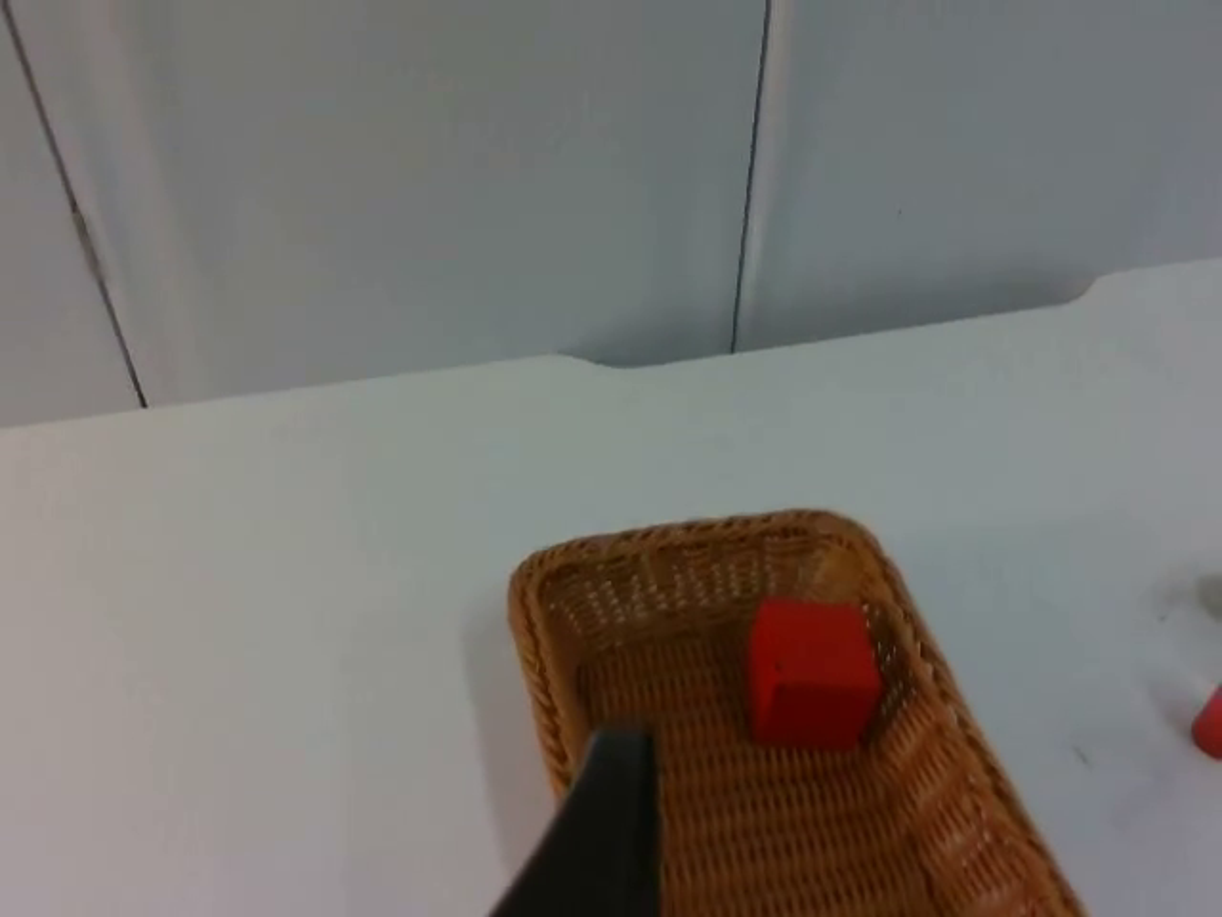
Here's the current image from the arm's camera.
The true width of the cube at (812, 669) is 6.7 cm.
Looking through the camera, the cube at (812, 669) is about 52.9 cm away.
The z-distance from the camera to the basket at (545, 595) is 56.5 cm.
